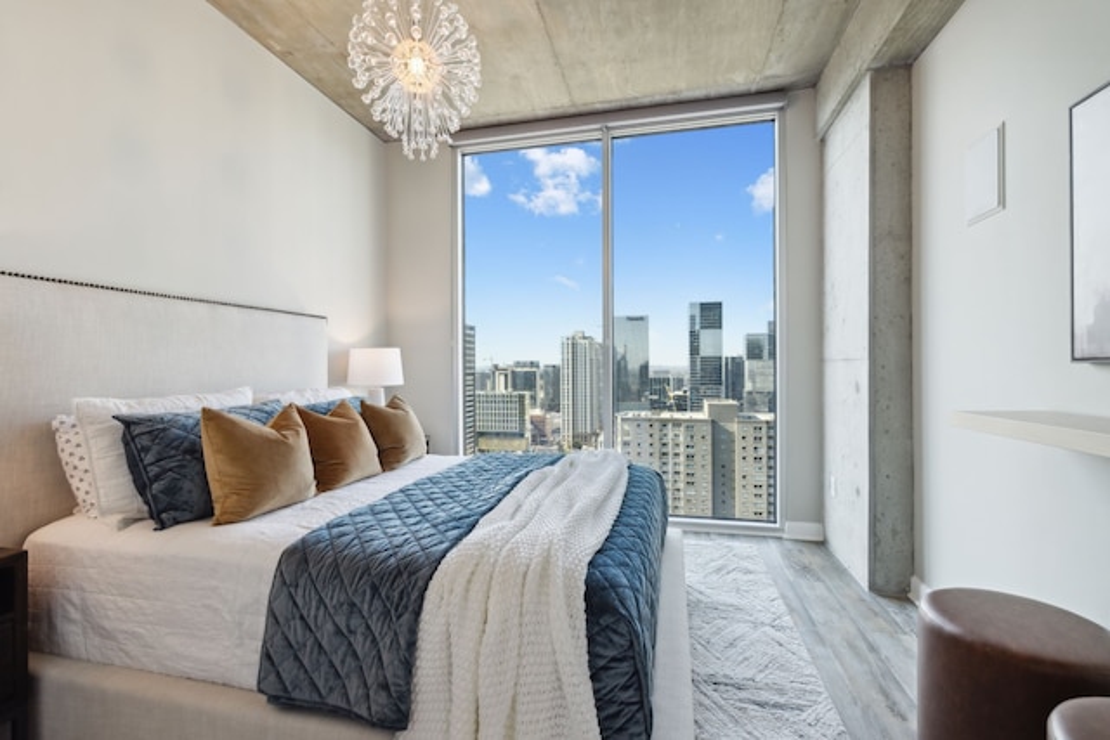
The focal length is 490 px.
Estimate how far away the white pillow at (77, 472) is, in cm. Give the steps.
Edges: (63, 414), (88, 516)
True size ≈ 37.0 cm
Size in the image = √((88 − 63)² + (516 − 414)²) = 105 px
Distance = focal length × true size ÷ size in the image = 490 × 37.0 ÷ 105 = 172.7 cm
